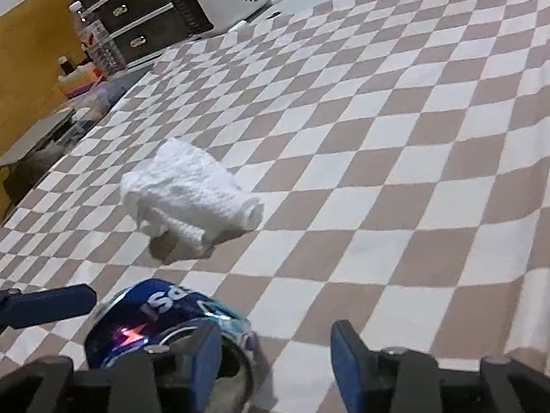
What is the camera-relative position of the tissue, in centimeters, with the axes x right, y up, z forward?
(-6.3, 0.8, 33.1)
